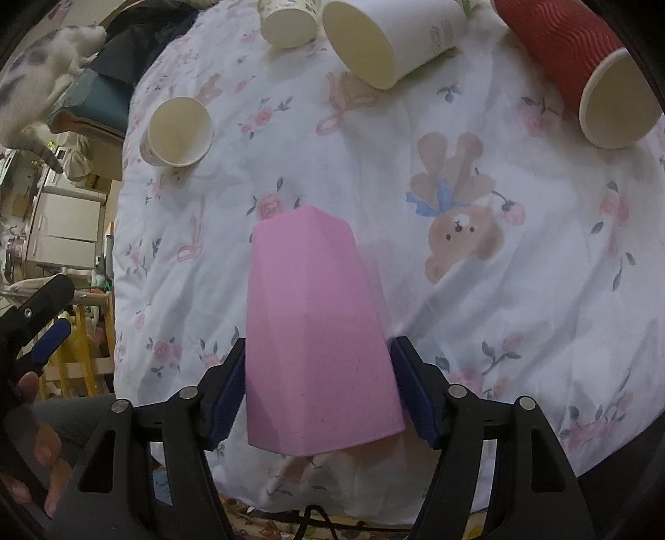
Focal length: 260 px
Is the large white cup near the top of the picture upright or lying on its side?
It is lying on its side.
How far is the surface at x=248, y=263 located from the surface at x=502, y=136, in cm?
18.0 cm
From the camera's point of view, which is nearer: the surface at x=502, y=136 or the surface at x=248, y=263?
the surface at x=502, y=136
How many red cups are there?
Just one
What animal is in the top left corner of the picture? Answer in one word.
Cat
